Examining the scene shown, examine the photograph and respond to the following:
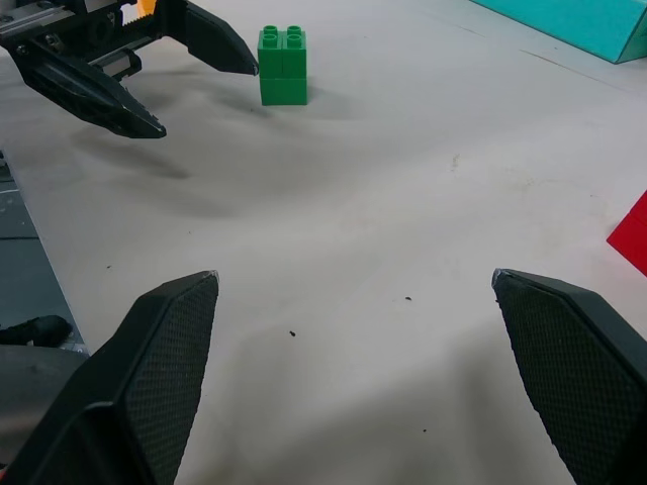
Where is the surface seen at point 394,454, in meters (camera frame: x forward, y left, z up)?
(0.112, -0.022, -0.060)

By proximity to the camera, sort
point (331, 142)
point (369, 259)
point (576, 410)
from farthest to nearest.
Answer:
point (331, 142) → point (369, 259) → point (576, 410)

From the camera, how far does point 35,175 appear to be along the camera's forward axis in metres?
0.209

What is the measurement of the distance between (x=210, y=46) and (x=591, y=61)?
0.304 meters

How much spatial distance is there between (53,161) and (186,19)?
108 millimetres

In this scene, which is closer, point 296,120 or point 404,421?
point 404,421

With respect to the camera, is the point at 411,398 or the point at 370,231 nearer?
the point at 411,398

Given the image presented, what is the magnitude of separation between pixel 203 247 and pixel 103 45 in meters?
0.131

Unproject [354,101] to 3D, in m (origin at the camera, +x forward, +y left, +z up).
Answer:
(0.262, -0.024, 0.093)

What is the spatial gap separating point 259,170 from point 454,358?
5.27 inches

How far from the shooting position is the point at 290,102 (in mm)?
256

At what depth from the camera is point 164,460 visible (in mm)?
66

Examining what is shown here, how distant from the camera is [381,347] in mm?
136

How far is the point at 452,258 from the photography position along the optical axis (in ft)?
0.545

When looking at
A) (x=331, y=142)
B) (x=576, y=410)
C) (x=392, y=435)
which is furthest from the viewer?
(x=331, y=142)

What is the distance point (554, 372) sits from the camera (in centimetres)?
7.6

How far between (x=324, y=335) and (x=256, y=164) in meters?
0.112

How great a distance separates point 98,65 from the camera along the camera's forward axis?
0.695ft

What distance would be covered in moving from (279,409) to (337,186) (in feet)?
0.376

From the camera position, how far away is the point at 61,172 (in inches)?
8.28

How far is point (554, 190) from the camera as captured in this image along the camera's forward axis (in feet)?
0.650

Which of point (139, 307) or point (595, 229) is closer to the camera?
point (139, 307)

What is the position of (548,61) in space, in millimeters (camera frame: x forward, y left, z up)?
(321, -187, 147)
